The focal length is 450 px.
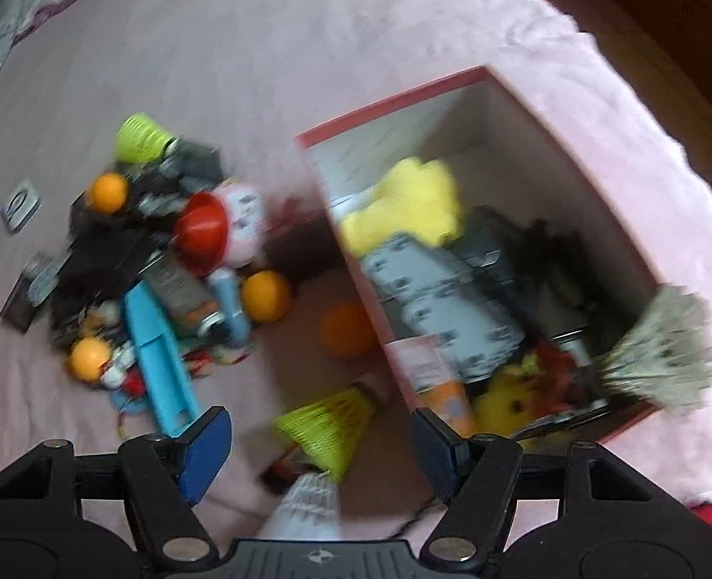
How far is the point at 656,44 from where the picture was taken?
41.17 inches

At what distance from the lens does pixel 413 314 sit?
0.28m

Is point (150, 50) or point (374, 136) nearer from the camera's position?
point (374, 136)

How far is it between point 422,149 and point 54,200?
488mm

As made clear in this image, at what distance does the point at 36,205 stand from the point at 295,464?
0.52m

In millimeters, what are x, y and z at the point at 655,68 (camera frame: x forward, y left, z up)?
(1004, -895, 654)

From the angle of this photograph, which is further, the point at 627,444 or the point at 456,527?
the point at 627,444

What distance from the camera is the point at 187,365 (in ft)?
1.16

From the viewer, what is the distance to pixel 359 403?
0.30 m

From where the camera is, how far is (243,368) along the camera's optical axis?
0.35 meters

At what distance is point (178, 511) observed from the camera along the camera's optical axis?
6.3cm

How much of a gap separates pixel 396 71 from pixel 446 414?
0.39 meters

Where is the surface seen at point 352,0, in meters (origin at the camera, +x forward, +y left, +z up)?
(0.576, -0.003, 0.428)

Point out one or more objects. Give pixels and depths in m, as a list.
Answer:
- white feather shuttlecock (664,353): 0.202 m
- yellow-green shuttlecock (327,423): 0.279 m

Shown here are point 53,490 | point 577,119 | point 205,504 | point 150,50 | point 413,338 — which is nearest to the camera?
point 53,490

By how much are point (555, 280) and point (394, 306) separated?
0.422 feet

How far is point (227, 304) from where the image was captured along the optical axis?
350 mm

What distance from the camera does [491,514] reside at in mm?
65
